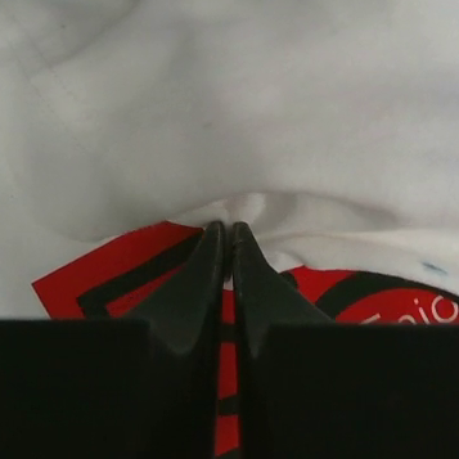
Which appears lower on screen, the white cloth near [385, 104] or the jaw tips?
the jaw tips
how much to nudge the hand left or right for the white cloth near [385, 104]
right 1.9 inches
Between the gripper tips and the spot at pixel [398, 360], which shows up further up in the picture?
the gripper tips
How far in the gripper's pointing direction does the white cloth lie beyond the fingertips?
about 1.3 inches
